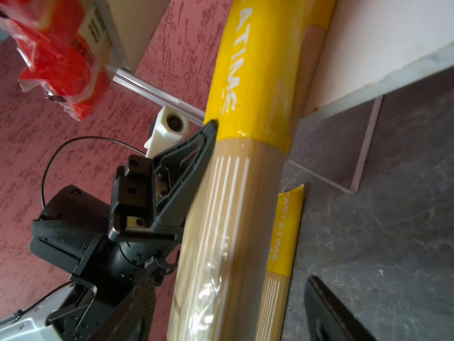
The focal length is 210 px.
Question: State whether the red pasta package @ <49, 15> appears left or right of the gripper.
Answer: Left

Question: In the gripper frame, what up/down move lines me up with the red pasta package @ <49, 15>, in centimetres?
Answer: Up 10 centimetres

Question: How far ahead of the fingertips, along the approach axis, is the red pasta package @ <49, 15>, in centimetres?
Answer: 7 centimetres

